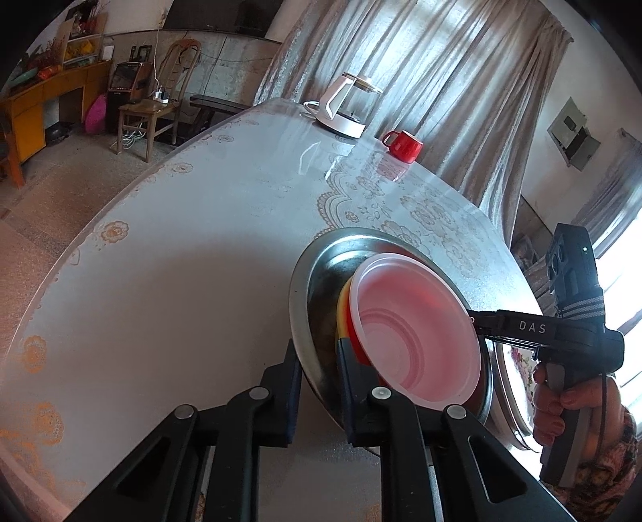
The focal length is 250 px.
**Question:** How much distance separates the camera from the table @ [181, 241] in meters? Round it. Number only.
**Answer:** 0.17

**Question:** Under 0.072 m from the camera, pixel [444, 354]?
**Answer:** No

**Question:** How far is the steel basin @ [299, 289] located from the table @ [181, 241] in meters? Round it. Number only.
**Answer:** 0.12

**Question:** Figure out whether the steel basin @ [299, 289] or pixel [483, 208] is nearer the camera.
**Answer:** steel basin @ [299, 289]

